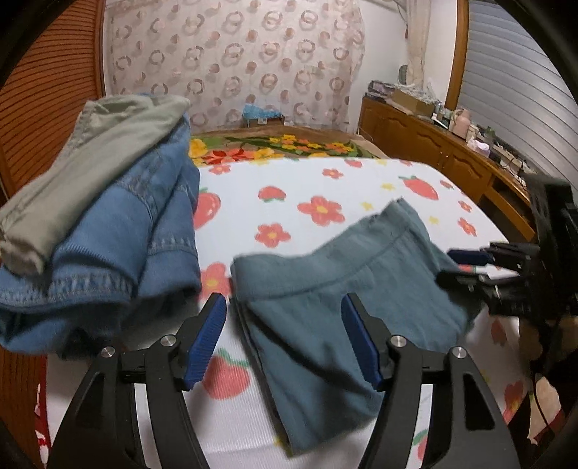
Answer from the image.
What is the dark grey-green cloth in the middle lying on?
A white bed sheet with a red print
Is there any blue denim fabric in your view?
Yes, on the left.
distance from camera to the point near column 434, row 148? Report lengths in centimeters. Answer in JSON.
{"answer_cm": 122.2}
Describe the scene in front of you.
A dark grey-green piece of cloth lies crumpled on a white sheet with red prints, with black gripper fingers around it. A pile of folded fabric, including blue denim, is on the left. Behind are a patterned curtain, a wooden surface holding assorted items on the right, and slatted shutters or blinds at both sides.
